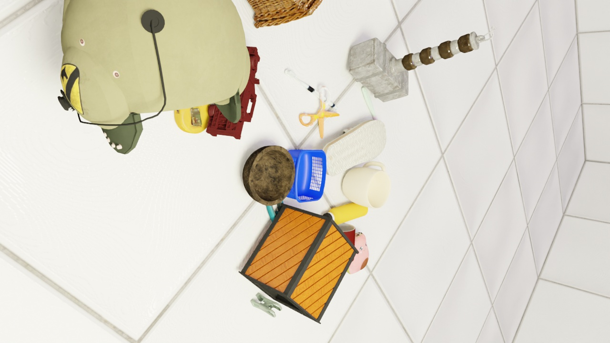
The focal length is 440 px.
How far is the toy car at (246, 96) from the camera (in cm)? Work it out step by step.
Edge pixels: (257, 49), (206, 132)
True size across the line of sight ≈ 17.6 cm
Apparent size = √((257 - 206)² + (132 - 49)²) = 97 px
Depth = focal length × true size / apparent size = 440 × 17.6 / 97 = 79.8 cm
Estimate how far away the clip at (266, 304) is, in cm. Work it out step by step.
Edge pixels: (255, 296), (281, 310)
True size across the line of sight ≈ 6.2 cm
Apparent size = √((281 - 255)² + (310 - 296)²) = 30 px
Depth = focal length × true size / apparent size = 440 × 6.2 / 30 = 90.9 cm
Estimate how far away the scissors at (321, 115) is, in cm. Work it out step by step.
Edge pixels: (327, 88), (301, 124)
True size across the line of sight ≈ 10.0 cm
Apparent size = √((327 - 301)² + (124 - 88)²) = 44 px
Depth = focal length × true size / apparent size = 440 × 10.0 / 44 = 100.0 cm
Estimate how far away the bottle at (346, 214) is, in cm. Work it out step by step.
Edge pixels: (331, 218), (367, 207)
True size across the line of sight ≈ 9.5 cm
Apparent size = √((367 - 331)² + (218 - 207)²) = 38 px
Depth = focal length × true size / apparent size = 440 × 9.5 / 38 = 110.0 cm
